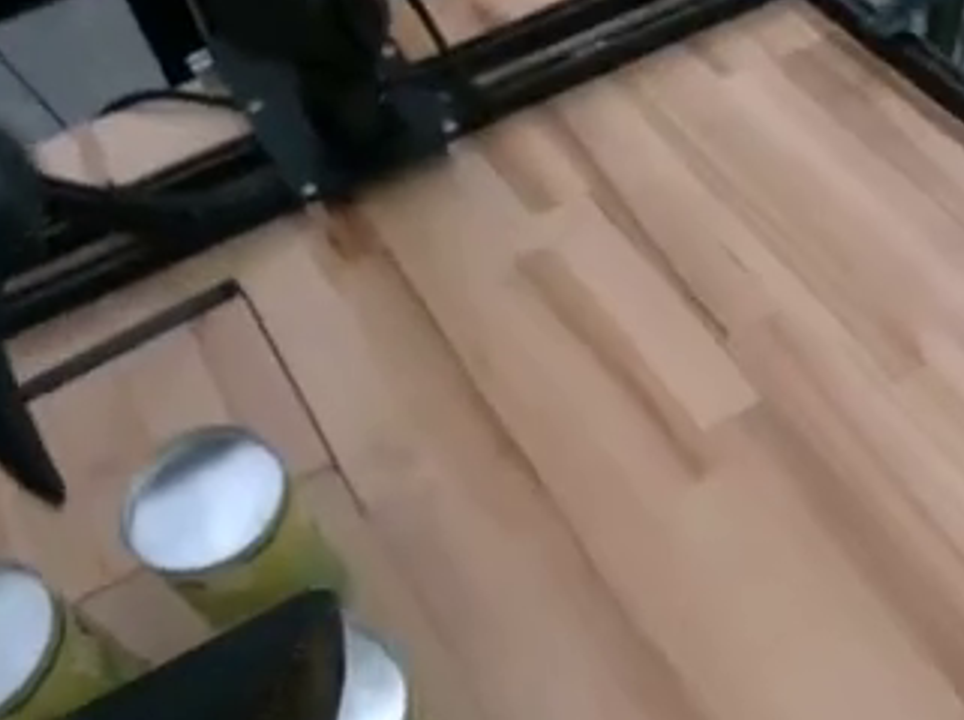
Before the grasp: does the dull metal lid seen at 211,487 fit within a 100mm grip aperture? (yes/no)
Yes
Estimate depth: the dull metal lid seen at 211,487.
395mm
